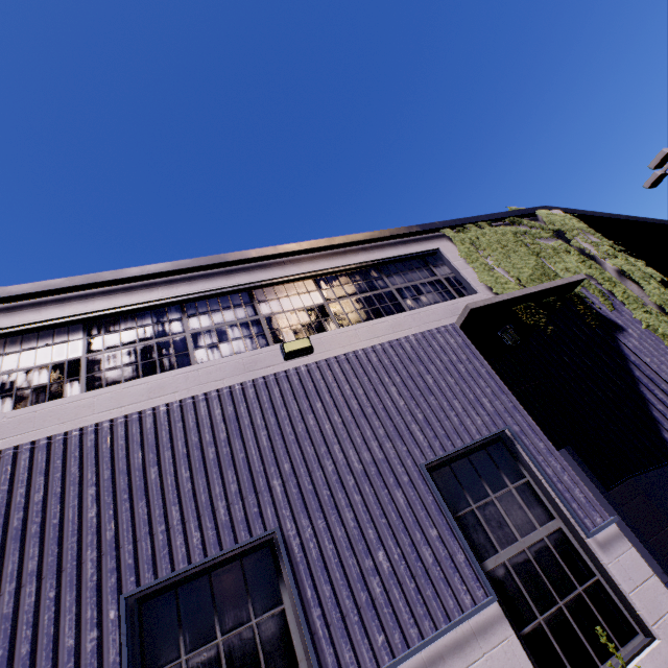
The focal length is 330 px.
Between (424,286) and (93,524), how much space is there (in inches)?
249

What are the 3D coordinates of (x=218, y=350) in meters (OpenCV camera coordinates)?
(-1.84, 0.26, 5.32)

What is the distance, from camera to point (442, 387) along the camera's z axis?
17.2 feet

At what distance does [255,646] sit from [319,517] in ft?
4.17

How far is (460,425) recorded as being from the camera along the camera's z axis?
4.87 meters

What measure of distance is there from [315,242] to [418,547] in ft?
17.9

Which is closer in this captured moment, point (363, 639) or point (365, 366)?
point (363, 639)

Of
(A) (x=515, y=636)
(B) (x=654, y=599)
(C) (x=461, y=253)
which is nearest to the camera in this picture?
(A) (x=515, y=636)

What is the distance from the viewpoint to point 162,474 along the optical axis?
398 centimetres

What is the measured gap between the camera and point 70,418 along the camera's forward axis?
4.25 m

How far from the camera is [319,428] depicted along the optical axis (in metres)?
4.57

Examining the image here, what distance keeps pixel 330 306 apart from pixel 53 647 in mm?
5242

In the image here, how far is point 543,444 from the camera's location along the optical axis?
4848 millimetres

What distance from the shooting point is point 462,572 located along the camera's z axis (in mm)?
3742

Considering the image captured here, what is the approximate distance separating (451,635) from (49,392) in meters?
5.68

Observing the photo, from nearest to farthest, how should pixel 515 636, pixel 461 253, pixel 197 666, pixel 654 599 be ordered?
pixel 197 666
pixel 515 636
pixel 654 599
pixel 461 253

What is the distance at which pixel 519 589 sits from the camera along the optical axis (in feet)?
12.6

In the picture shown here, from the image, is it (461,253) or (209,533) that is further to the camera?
(461,253)

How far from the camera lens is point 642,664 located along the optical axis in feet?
11.3

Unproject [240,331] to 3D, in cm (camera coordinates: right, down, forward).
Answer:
(-157, -4, 561)

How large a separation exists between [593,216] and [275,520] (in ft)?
36.0

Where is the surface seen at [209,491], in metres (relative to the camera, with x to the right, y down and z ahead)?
(-1.47, 1.85, 3.93)

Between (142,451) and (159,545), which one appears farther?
(142,451)
